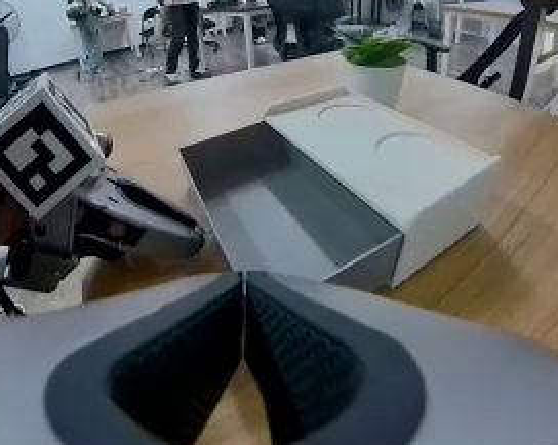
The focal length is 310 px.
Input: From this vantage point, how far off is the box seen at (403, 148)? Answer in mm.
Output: 312
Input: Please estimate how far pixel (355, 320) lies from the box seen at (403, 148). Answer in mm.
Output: 268
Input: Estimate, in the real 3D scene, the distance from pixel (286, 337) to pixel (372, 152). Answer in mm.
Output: 254
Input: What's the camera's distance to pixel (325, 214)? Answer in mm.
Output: 348
